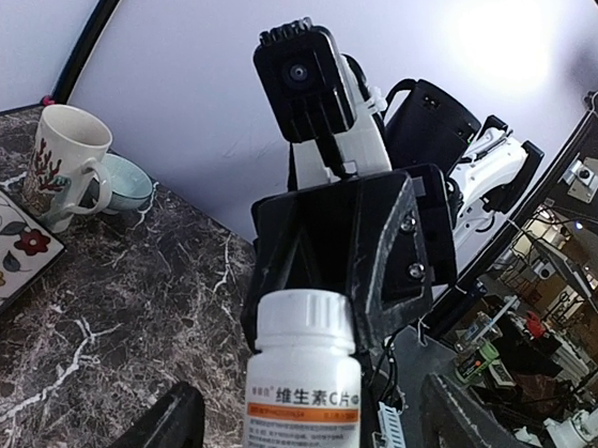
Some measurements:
Once the picture is rotated 180 degrees, which would have the smaller top-origin y pixel value, the small white bottle near (303, 400) or the white cap near (293, 312)?
The small white bottle
If a horizontal line swept up the image from its bottom edge, which would it touch first, the small white bottle near (303, 400) or the white cap near (293, 312)?
The small white bottle
To tow the floral tray near (12, 248) closer to the centre of the photo, which side of it should the rope be tied to, right or left?
Right
